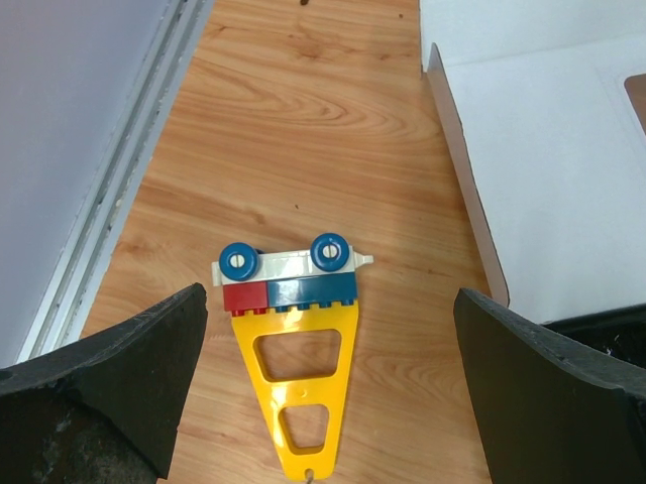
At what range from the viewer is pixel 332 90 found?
1.310 feet

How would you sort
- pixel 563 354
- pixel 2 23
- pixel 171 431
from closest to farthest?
pixel 563 354 → pixel 171 431 → pixel 2 23

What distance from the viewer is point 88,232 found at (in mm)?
424

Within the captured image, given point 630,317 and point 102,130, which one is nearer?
point 630,317

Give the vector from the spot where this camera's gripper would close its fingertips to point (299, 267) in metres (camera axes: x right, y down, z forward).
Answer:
(-0.019, -0.001, 0.161)

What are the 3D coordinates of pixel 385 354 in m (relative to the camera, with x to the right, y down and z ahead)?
(0.048, 0.088, 0.338)

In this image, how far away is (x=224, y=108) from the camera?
1.322ft

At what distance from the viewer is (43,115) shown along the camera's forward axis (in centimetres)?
36.9

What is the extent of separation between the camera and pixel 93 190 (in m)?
0.436

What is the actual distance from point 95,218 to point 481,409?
0.408 m

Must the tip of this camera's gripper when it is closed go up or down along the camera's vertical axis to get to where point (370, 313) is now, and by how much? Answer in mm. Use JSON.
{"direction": "down", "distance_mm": 38}

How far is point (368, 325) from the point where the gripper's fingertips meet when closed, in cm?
20.4

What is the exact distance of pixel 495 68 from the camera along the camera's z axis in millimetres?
338

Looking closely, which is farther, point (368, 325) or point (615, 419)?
point (368, 325)

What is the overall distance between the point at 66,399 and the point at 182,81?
396mm

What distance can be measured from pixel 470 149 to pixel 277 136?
16.9 centimetres

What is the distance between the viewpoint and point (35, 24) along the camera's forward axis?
0.340 m

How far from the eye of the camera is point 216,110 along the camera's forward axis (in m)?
0.403

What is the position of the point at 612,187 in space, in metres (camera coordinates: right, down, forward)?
(0.204, -0.039, 0.300)

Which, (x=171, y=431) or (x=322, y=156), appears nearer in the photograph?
(x=171, y=431)

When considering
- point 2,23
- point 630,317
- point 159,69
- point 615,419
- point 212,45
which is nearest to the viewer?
point 615,419

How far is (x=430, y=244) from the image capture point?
357 millimetres

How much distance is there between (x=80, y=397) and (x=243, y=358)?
279 mm

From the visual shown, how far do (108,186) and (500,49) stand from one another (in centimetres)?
37.5

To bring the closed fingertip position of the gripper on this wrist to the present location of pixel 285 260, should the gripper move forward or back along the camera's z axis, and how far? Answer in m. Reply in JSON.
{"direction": "forward", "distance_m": 0.163}

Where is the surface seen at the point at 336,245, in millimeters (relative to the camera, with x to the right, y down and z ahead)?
(9, 3, 297)

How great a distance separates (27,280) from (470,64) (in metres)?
0.427
